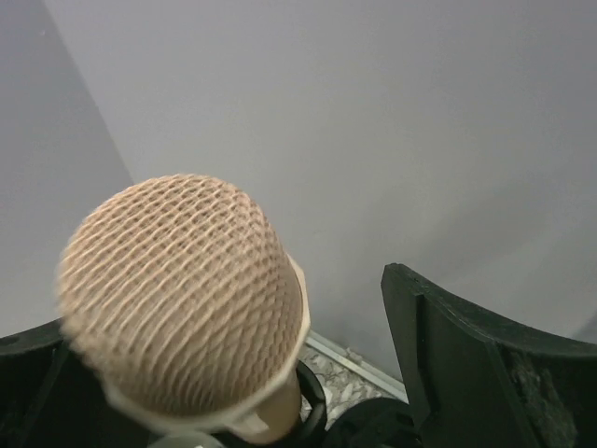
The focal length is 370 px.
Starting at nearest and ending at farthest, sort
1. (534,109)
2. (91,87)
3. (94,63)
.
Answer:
1. (534,109)
2. (94,63)
3. (91,87)

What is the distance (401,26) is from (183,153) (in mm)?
290

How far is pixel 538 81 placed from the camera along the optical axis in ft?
0.623

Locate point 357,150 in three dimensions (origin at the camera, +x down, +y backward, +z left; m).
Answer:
(-0.058, -0.282, -0.044)

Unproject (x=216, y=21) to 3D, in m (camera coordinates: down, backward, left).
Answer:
(-0.152, -0.270, 0.063)

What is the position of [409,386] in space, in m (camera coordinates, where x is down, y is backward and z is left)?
(0.053, -0.119, -0.035)

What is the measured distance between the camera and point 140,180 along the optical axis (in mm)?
536

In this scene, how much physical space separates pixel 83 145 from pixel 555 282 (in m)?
0.514

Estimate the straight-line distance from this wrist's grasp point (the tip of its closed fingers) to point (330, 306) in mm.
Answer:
345

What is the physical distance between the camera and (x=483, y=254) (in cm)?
28.5

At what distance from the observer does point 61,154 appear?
0.431 meters

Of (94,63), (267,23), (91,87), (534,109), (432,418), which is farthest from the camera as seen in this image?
(91,87)

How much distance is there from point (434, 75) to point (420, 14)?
3.4 cm

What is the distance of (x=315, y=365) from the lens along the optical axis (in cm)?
48.9

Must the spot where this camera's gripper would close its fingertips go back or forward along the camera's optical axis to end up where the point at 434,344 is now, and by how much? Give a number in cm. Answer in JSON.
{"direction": "back", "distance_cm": 5.3}

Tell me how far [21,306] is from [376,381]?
0.475 metres

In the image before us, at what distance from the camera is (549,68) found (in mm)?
184

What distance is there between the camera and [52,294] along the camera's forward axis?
0.505 meters

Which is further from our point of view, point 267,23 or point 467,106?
point 267,23

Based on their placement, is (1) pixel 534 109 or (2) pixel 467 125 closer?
(1) pixel 534 109

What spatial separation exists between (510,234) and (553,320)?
9.2cm

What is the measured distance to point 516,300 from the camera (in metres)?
0.298

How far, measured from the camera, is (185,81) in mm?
334

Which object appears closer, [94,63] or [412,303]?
[412,303]

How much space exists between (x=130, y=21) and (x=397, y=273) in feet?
1.077

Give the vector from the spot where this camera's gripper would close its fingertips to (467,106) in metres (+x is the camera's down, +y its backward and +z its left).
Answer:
(-0.091, -0.068, -0.106)

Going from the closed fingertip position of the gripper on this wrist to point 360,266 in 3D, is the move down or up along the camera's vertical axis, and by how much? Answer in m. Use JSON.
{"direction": "down", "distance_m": 0.023}
